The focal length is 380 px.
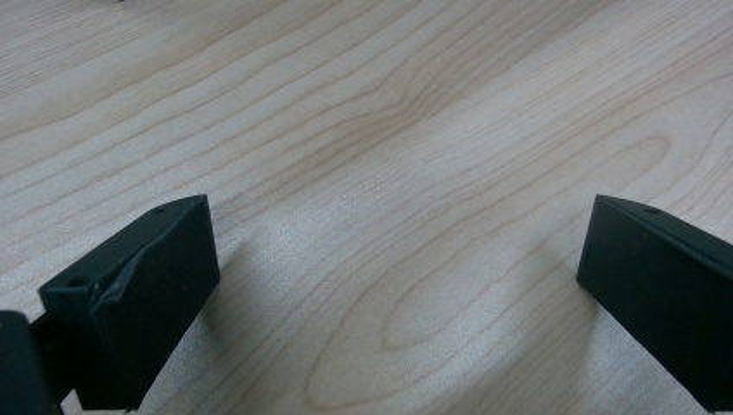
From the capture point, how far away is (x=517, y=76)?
0.163 meters

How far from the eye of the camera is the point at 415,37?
172 millimetres

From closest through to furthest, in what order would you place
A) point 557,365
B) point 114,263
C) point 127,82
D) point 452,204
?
point 114,263, point 557,365, point 452,204, point 127,82

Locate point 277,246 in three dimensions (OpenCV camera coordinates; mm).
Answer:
(-30, 13, 127)

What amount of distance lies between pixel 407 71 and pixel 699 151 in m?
0.121

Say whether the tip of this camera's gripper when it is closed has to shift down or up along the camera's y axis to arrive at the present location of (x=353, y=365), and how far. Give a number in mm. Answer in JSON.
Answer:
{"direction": "down", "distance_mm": 41}

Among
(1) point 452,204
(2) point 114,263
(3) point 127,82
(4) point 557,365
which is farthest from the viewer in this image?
(3) point 127,82

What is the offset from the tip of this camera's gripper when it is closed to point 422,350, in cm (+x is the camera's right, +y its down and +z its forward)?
(0.7, 3.7, 0.2)

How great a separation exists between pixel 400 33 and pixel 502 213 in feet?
0.320

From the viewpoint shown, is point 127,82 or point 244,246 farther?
point 127,82

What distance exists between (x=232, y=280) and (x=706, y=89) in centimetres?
20.9

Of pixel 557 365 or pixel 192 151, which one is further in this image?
pixel 192 151

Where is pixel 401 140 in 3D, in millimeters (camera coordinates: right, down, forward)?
(15, -26, 147)

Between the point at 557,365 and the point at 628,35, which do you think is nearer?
the point at 557,365

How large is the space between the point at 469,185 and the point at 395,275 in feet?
0.146

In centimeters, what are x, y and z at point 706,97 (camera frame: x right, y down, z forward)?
(14.6, -4.7, 15.9)

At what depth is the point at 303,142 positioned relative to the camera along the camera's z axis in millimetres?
146

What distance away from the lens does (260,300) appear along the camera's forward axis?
12.0cm

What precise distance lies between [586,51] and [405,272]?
0.137m

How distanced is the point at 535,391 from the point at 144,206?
0.142 m

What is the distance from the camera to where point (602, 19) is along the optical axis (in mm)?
180

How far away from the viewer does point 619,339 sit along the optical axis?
0.116 meters

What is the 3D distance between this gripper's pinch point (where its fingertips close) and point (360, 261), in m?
0.022

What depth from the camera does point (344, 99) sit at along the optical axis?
15.6 centimetres

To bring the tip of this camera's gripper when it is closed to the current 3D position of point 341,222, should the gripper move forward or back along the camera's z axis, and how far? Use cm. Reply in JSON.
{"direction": "forward", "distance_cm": 1.9}

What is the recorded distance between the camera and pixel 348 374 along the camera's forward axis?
4.36 inches

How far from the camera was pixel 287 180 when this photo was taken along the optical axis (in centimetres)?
13.9
